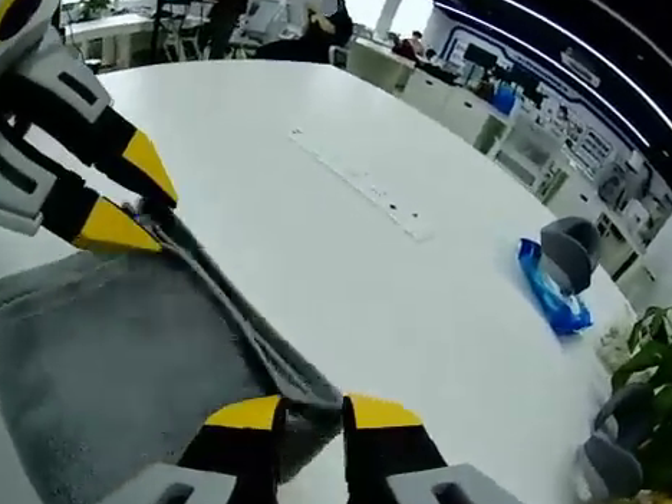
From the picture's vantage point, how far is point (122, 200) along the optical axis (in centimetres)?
24.1

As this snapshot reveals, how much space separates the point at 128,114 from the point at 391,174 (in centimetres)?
42.9

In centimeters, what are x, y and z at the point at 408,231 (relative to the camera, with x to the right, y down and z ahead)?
(8.8, -2.4, 35.9)

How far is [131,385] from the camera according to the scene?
5.00 inches

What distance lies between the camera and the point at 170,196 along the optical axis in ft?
0.50

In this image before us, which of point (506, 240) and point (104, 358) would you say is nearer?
point (104, 358)

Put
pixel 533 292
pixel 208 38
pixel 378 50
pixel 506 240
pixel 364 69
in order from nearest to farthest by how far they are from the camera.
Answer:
pixel 533 292
pixel 506 240
pixel 208 38
pixel 378 50
pixel 364 69

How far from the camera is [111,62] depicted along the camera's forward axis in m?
1.94

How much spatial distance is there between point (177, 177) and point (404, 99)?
8.799 feet

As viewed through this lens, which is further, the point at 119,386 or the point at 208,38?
the point at 208,38

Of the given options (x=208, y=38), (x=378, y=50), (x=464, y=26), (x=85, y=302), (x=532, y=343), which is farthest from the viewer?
(x=464, y=26)

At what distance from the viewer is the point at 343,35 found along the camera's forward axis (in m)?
2.18

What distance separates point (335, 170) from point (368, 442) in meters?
0.37

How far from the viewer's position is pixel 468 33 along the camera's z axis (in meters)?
4.71

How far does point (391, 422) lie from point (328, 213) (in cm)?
26.6

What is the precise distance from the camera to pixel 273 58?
2.10 meters

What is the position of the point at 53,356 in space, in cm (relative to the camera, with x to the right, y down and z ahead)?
(-17.0, 6.4, 11.6)

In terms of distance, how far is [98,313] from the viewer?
14.8 cm

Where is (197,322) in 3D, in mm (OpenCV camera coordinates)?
(-88, 45, 177)

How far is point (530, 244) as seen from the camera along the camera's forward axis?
417 mm

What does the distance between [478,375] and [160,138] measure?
1.511 feet

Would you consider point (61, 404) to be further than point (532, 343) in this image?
No

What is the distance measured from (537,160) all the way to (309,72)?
2.05 meters
